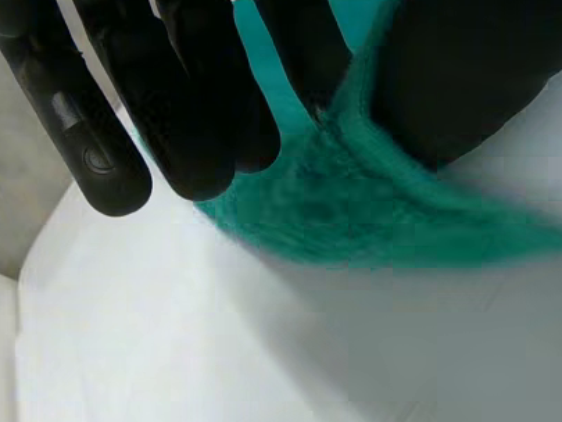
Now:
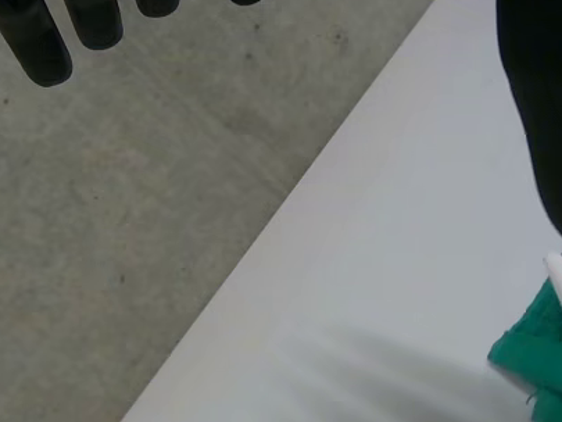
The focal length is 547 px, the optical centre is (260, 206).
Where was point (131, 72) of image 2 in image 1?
out of view
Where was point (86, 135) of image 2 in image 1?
out of view
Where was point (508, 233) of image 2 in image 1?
out of view
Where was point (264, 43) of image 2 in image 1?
out of view
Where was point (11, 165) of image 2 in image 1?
out of view
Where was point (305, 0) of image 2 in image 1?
out of view
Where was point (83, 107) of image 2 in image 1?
out of view
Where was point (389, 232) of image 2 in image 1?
out of view
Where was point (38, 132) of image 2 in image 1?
out of view
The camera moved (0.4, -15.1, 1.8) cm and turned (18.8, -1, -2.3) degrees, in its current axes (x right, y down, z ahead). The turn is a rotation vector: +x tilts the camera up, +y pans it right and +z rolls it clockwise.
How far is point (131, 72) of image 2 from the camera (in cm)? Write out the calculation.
Same point in image 1: out of view, so can't triangulate
Estimated depth ~ 62.7 cm
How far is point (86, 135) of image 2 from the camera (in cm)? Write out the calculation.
Same point in image 1: out of view, so can't triangulate
Estimated depth ~ 60.9 cm
